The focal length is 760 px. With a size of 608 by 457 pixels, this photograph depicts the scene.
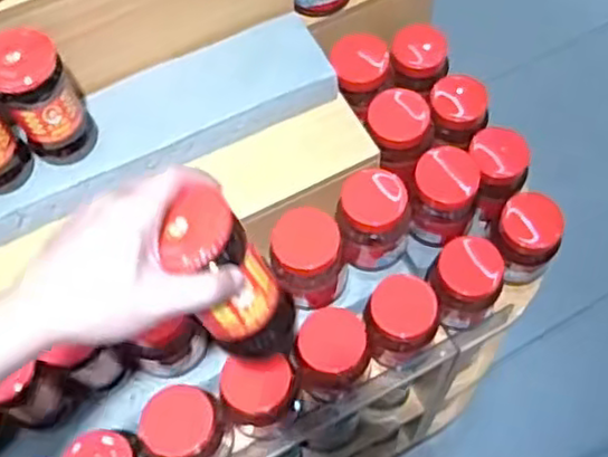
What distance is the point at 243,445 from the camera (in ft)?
2.849

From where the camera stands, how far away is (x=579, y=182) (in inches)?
78.97

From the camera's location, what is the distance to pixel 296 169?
848 millimetres

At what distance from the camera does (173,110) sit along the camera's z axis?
32.62 inches

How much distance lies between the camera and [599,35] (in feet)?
7.038

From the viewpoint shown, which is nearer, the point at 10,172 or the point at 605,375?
the point at 10,172

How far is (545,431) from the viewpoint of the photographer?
1.554 m

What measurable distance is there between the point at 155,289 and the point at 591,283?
1.501 metres

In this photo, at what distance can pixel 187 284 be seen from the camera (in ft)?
1.509

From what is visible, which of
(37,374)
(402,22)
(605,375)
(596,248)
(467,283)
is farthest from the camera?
(596,248)

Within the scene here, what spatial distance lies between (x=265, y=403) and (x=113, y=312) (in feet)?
1.321

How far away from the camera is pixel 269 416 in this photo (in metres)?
0.824

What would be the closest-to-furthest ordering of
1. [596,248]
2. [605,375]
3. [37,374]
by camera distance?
1. [37,374]
2. [605,375]
3. [596,248]

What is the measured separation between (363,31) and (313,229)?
285 mm

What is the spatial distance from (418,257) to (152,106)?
36.2 centimetres

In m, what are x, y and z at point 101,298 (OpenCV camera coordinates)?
(-0.114, 0.040, 0.440)

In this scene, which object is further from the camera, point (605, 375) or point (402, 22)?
point (605, 375)

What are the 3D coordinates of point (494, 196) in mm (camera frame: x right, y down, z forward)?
(233, -40, 906)

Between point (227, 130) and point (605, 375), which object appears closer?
point (227, 130)

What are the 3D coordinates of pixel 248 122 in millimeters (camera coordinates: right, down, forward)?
(-60, -117, 833)

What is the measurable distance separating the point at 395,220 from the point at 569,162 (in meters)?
1.406

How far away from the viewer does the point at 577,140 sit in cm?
209.4

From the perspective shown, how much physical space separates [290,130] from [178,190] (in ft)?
1.303
